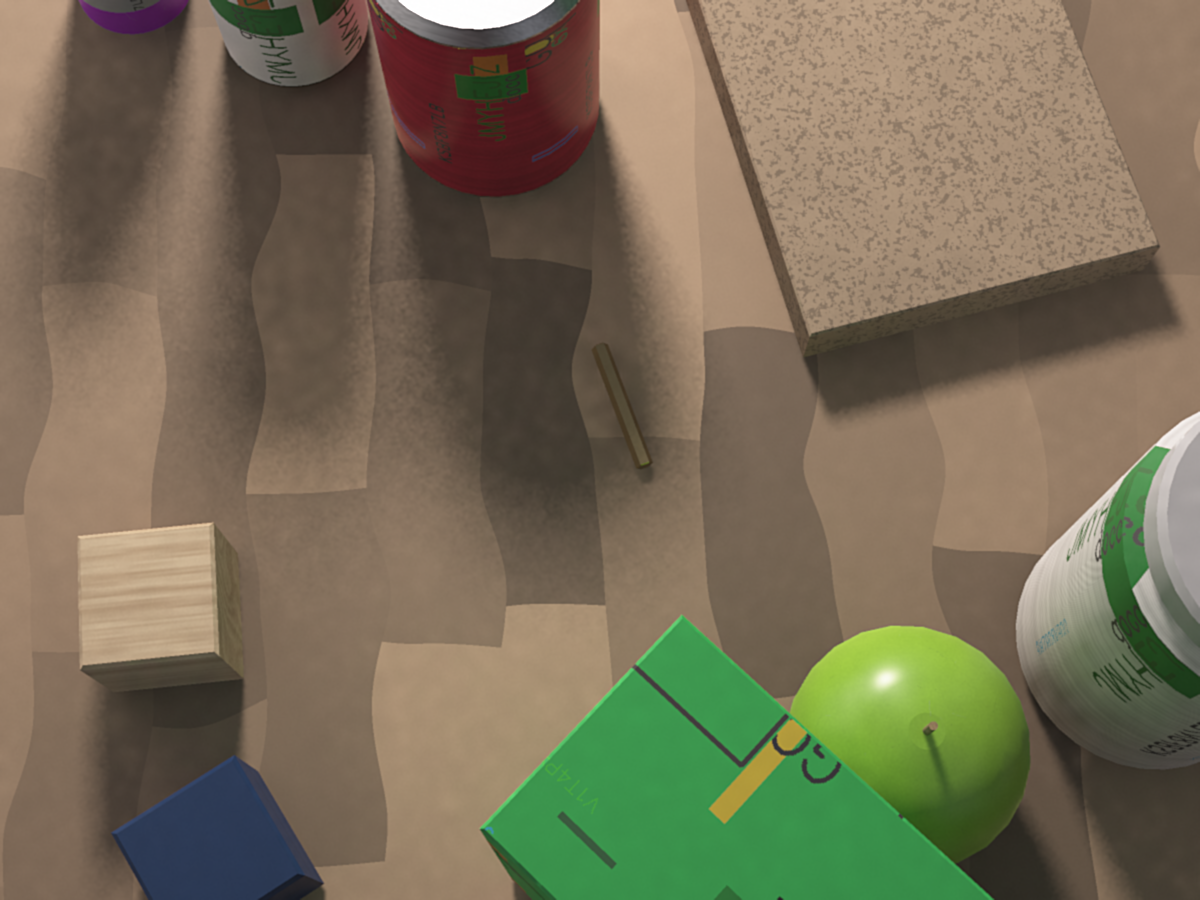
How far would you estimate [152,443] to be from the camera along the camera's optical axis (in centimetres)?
59.5

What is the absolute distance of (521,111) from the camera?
562 millimetres

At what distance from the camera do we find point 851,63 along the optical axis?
0.615m

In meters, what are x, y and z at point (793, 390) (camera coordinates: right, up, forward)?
(0.066, 0.020, 0.601)

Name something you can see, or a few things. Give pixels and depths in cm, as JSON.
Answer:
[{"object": "cube", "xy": [159, 608], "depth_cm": 53.5}]

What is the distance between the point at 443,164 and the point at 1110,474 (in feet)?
0.821

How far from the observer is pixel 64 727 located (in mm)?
566

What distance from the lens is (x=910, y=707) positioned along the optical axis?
50.2 centimetres

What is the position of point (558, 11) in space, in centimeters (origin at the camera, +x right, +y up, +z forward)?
(-1.2, 13.1, 52.3)

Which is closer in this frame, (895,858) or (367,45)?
(895,858)

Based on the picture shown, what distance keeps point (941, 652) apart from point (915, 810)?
0.047m

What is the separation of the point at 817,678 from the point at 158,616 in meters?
0.200

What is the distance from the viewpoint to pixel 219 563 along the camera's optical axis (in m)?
0.547

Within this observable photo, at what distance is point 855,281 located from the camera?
0.591 meters

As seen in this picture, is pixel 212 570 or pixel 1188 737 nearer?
pixel 1188 737

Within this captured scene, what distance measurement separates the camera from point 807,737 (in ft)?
1.296

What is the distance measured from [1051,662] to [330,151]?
0.999 ft
